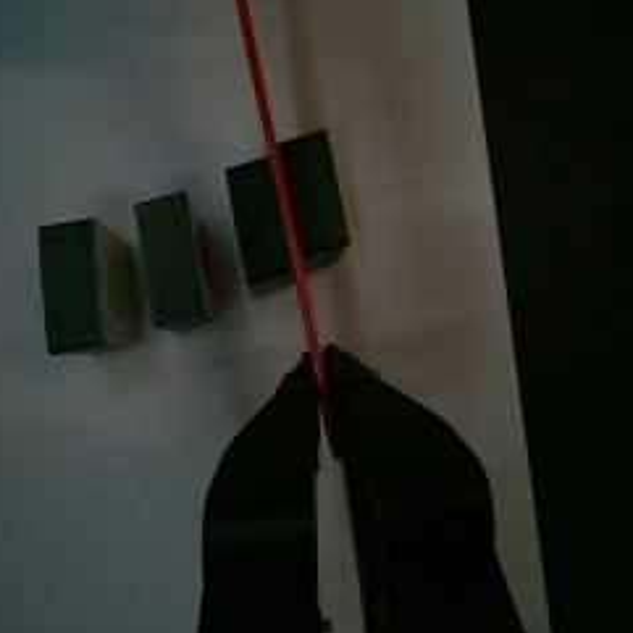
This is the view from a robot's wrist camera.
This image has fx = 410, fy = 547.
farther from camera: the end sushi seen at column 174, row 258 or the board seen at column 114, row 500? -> the board
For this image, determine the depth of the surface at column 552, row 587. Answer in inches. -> 7.4 in
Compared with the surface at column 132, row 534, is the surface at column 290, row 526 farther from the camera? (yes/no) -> no
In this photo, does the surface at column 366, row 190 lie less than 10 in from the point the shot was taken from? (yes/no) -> yes
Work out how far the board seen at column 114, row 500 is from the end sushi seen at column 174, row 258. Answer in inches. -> 3.4 in
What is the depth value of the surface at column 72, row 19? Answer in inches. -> 6.9 in
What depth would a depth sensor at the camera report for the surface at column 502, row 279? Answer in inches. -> 7.5 in
